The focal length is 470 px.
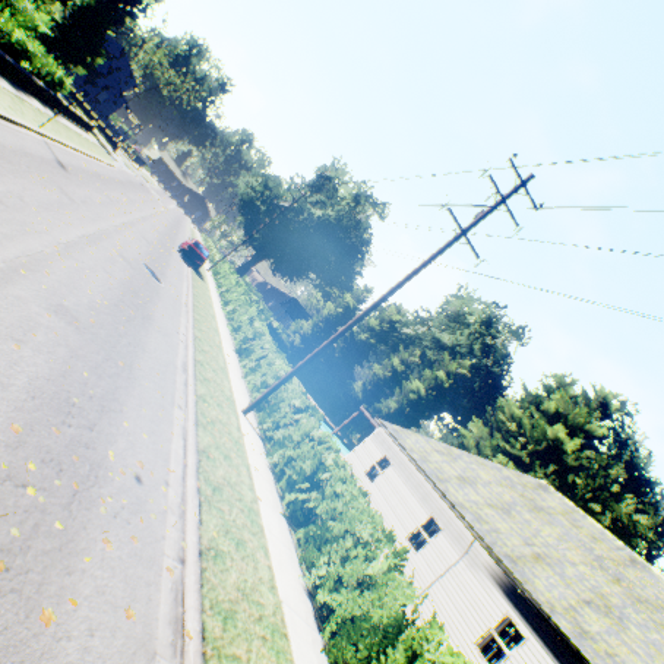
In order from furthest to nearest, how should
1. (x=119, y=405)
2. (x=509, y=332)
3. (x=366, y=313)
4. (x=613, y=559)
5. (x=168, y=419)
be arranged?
1. (x=509, y=332)
2. (x=613, y=559)
3. (x=366, y=313)
4. (x=168, y=419)
5. (x=119, y=405)

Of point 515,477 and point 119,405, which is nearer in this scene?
point 119,405

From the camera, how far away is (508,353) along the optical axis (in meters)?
69.6

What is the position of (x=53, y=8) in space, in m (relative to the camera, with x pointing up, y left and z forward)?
(30.56, 26.25, 41.16)

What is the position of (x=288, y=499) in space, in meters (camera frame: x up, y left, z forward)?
(-3.96, 1.05, 11.43)

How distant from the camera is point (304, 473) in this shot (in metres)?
11.7

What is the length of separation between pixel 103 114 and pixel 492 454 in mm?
64877

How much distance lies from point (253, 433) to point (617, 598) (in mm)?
13577

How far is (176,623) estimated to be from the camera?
16.9 ft

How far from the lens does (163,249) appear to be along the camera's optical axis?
2609 cm

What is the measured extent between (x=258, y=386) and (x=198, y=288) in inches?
453

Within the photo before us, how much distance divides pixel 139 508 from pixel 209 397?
20.8ft

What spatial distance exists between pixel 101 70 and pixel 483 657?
7702cm

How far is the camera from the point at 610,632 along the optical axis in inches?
590

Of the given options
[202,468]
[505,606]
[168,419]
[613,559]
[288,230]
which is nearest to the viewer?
[202,468]

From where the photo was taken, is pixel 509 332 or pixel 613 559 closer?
pixel 613 559

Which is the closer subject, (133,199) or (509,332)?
(133,199)

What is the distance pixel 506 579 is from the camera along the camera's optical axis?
1678 cm

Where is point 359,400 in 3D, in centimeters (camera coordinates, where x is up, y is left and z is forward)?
(-751, -298, 5357)

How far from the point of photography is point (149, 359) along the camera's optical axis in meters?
10.4

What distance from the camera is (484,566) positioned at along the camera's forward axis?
1756 centimetres

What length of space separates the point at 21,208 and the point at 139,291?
15.1ft

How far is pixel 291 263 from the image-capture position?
64.6 meters
